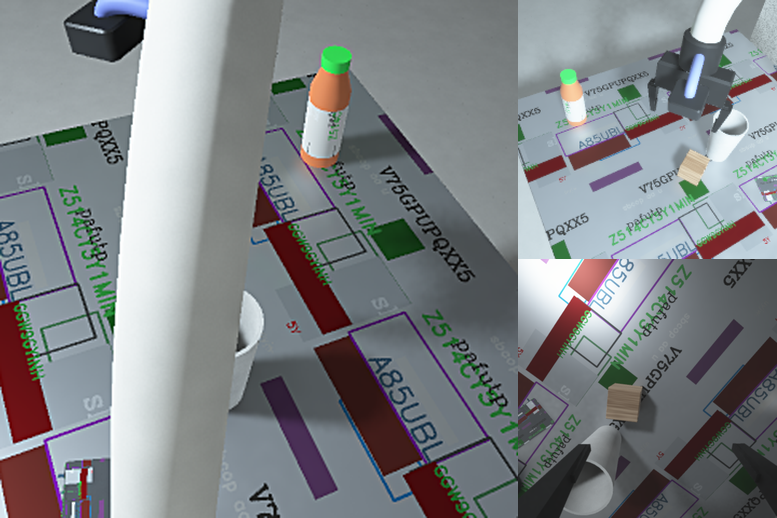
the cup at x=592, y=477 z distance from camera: 9 inches
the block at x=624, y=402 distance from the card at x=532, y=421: 7 inches
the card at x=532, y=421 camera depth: 11 inches
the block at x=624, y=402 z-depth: 9 inches
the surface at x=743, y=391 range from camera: 10 inches
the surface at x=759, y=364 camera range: 10 inches
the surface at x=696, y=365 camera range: 10 inches
